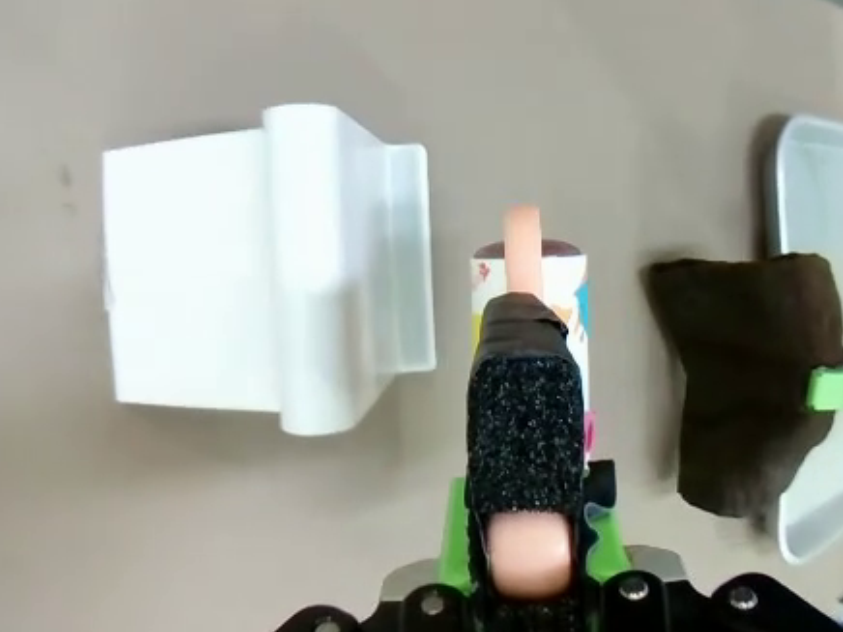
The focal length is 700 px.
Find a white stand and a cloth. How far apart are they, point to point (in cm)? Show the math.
White stand: at (267, 248), depth ≈ 24.7 cm
Cloth: at (749, 325), depth ≈ 38.2 cm
Offset in the image plane ≈ 23.8 cm
Depth offset = 38.2 − 24.7 = 13.5 cm
Straight-line distance = √(offset in the image plane² + depth offset²) = √(23.8² + 13.5²) = 27.4 cm
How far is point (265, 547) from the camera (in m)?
0.312
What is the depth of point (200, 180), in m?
0.255
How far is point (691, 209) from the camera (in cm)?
44.5
